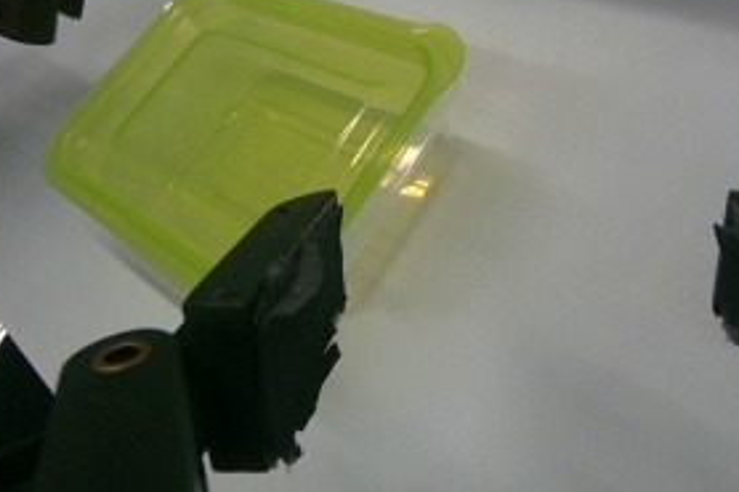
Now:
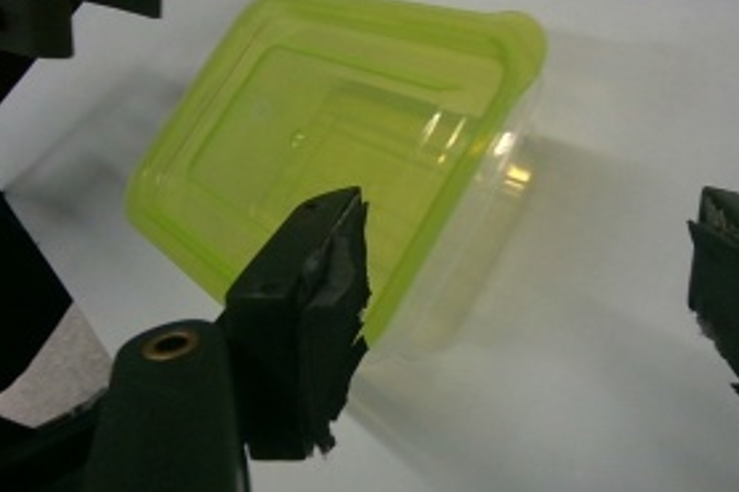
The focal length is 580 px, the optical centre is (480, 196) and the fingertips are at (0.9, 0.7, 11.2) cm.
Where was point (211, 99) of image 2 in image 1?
[141, 74]
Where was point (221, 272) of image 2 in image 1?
[148, 231]
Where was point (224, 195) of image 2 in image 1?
[152, 162]
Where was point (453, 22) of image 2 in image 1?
[383, 26]
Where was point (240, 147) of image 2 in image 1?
[172, 120]
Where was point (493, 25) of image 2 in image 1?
[420, 33]
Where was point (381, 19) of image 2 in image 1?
[318, 17]
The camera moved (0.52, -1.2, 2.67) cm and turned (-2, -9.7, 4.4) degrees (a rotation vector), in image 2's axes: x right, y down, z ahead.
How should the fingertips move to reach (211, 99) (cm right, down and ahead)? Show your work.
Same point in image 1: (141, 74)
Lens distortion: small
Without the rotation = (141, 74) rotated by (2, 9.7, -4.4) degrees = (252, 84)
Shift in x = 252 - 211 = 41 px
Pixels from centre = 252 - 480 = -228 px
Depth = (focal length * move right - pixels from centre * move ahead) / shift = (580 * 0.52 - (-228) * 2.67) / 41 = (301.6 - (-608.76)) / 41 = 910.36 / 41 = 22.2 cm
Right of the camera = (x - centre x) * depth / focal length = (211 - 480) * 22.2 / 580 = -10.3 cm
Down from the camera = (y - centre y) * depth / focal length = (99 - 196) * 22.2 / 580 = -3.7 cm
Offset = (right, down, depth) - fingertips = (-10.3, -3.7, 22.2) - (0.9, 0.7, 11.2) = (-11.2, -4.4, 11.0) cm
Would closing now pinch that exact spot? no
